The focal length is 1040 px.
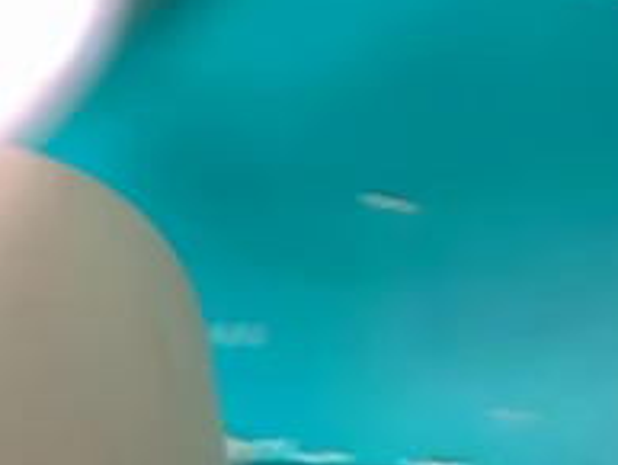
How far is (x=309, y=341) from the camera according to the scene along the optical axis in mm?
214

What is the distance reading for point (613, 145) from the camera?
7.12 inches

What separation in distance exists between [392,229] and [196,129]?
1.67 inches

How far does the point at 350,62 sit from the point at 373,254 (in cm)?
3.7

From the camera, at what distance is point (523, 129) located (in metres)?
0.18

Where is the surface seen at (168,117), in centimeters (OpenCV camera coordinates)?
(-2.8, -2.2, 20.3)

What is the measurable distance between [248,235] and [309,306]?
19mm

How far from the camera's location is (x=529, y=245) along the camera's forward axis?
0.631 feet

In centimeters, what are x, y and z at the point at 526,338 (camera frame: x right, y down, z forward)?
(4.1, 2.0, 19.9)

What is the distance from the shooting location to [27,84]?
0.21 metres

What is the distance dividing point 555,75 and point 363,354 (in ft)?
0.22

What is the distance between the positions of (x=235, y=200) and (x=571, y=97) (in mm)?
67

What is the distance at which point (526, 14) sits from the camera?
6.96 inches

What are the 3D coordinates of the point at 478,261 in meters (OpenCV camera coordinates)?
(0.031, 0.006, 0.196)

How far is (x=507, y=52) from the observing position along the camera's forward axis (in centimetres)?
18.0

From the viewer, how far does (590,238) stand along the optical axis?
0.618ft

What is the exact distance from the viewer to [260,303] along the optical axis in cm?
21.3
